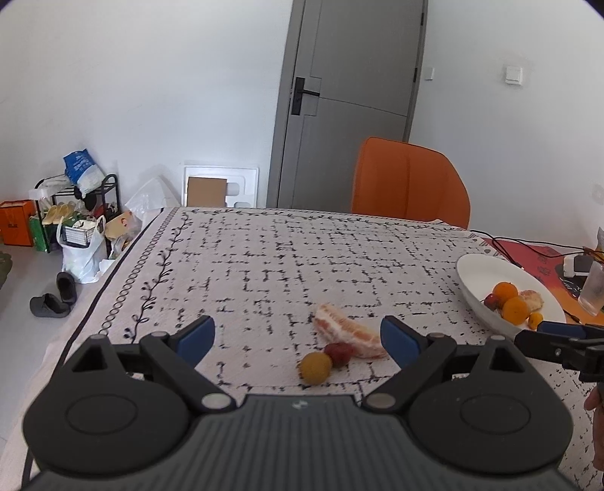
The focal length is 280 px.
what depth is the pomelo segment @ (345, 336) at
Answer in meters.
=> approximately 0.248m
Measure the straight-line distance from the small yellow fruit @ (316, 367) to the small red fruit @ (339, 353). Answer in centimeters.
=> approximately 2.7cm
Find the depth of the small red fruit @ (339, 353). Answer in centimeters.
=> approximately 22.8cm
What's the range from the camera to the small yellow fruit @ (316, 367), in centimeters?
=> approximately 21.1cm
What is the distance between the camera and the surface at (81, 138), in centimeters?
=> approximately 133.4cm
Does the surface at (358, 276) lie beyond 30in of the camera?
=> no
